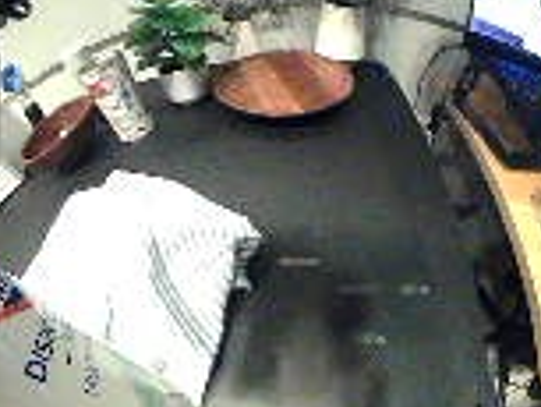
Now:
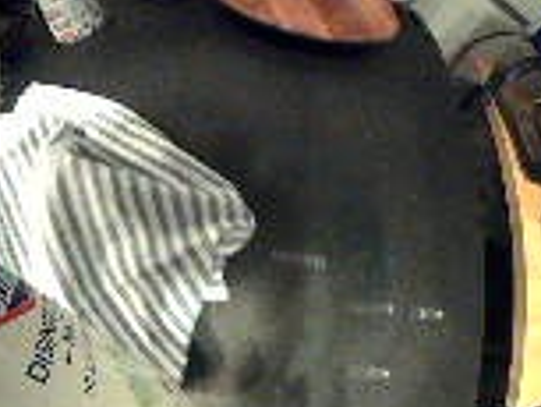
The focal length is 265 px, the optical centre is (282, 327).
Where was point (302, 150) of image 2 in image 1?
[295, 193]
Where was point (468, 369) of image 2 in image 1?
[473, 338]
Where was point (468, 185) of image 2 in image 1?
[439, 187]
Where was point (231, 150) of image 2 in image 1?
[248, 201]
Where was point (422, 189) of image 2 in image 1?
[393, 199]
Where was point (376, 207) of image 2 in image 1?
[354, 219]
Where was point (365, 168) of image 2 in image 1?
[343, 194]
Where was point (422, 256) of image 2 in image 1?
[401, 247]
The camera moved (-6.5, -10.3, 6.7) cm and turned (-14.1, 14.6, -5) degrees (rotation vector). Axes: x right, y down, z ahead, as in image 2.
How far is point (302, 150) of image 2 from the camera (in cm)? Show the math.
Same point in image 1: (295, 193)
Lens distortion: too large to triangulate
Depth ≈ 22.8 cm
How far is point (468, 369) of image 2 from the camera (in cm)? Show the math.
Same point in image 1: (473, 338)
Lens distortion: too large to triangulate
Depth ≈ 29.1 cm
